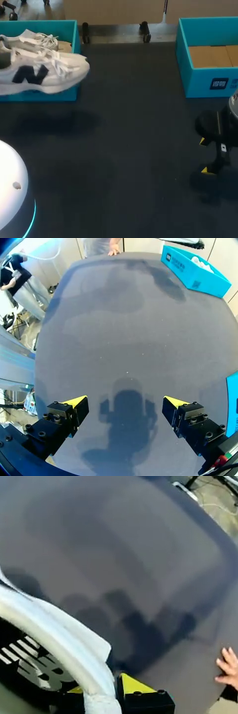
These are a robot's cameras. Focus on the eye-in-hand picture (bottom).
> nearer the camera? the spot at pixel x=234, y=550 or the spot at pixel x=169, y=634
the spot at pixel x=169, y=634
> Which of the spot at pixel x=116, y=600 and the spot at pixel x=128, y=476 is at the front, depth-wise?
the spot at pixel x=116, y=600
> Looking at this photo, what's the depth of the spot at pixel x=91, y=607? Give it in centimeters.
around 35.3 cm
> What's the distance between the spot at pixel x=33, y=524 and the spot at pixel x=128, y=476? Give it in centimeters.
around 30.0 cm
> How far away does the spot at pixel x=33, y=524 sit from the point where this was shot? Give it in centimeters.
around 35.2 cm
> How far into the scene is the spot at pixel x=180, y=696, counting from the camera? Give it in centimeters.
around 36.3 cm
